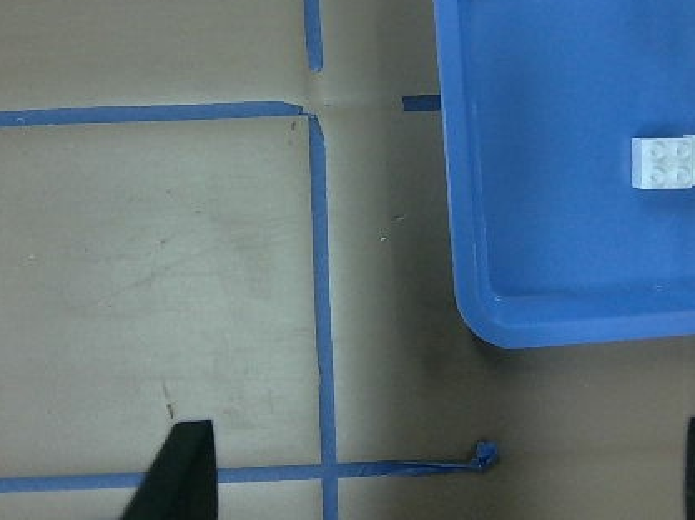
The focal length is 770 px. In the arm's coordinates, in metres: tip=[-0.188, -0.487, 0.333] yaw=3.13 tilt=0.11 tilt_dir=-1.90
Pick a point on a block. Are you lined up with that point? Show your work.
Block: pixel (662, 160)
Spot straight below the gripper: (401, 234)
Offset right in the image ~ 0.164 m
Offset up in the image ~ 0.046 m
Image right, in the arm's axes = (cos(yaw), sin(yaw)) = (cos(3.13), sin(3.13)) = (-1.000, 0.012)
Image up, in the arm's axes = (-sin(yaw), cos(yaw)) = (-0.012, -1.000)
Move = offset right * image right + offset up * image up = 0.164 * (-1.000, 0.012) + 0.046 * (-0.012, -1.000) = (-0.165, -0.044) m
Goal = tip + move = (-0.188, -0.487) + (-0.165, -0.044) = (-0.353, -0.531) m
Length of the move = sqrt((-0.165)**2 + (-0.044)**2) = 0.171 m
Lined up (within 0.02 m)? 0.171 >= 0.02, so no
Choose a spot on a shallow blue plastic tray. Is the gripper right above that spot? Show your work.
Shallow blue plastic tray: pixel (599, 27)
Spot straight below the gripper: (401, 234)
Offset right in the image ~ 0.130 m
Offset up in the image ~ 0.133 m
Image right, in the arm's axes = (cos(yaw), sin(yaw)) = (cos(3.13), sin(3.13)) = (-1.000, 0.012)
Image up, in the arm's axes = (-sin(yaw), cos(yaw)) = (-0.012, -1.000)
Move = offset right * image right + offset up * image up = 0.130 * (-1.000, 0.012) + 0.133 * (-0.012, -1.000) = (-0.132, -0.131) m
Goal = tip + move = (-0.188, -0.487) + (-0.132, -0.131) = (-0.320, -0.618) m
Length of the move = sqrt((-0.132)**2 + (-0.131)**2) = 0.186 m
Lined up (within 0.02 m)? 0.186 >= 0.02, so no
